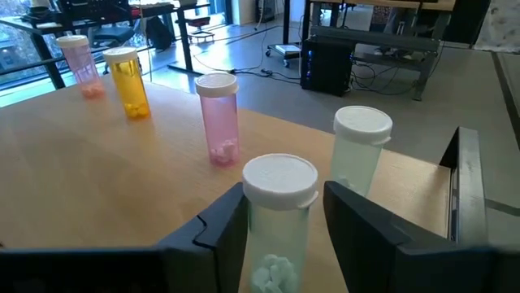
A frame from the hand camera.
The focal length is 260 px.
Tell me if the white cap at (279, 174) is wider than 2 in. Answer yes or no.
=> No
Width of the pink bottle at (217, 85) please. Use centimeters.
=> Roughly 2.2 cm
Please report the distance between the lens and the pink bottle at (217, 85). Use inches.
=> Roughly 6.3 in
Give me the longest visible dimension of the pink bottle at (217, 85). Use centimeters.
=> Roughly 6.6 cm
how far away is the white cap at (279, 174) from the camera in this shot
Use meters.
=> Roughly 0.090 m
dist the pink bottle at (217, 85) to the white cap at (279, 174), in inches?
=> Roughly 3.6 in
